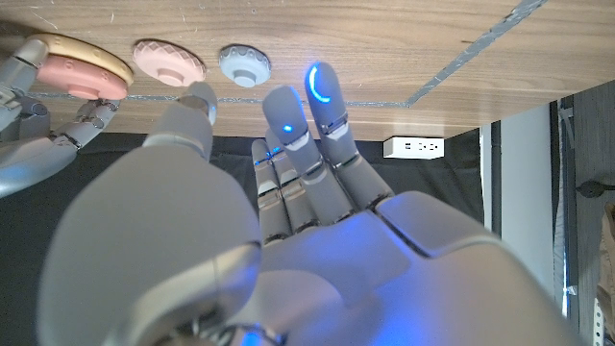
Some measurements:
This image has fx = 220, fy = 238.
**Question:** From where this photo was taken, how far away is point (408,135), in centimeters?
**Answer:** 55.7 cm.

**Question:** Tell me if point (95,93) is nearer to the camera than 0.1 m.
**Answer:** no

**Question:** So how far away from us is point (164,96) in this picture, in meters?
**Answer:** Somewhere near 0.374 m.

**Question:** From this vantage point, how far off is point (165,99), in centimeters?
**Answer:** Its depth is about 38.7 cm.

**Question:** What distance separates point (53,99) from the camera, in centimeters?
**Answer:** It's 40.2 cm away.

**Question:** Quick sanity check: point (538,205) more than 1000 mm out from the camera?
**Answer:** yes

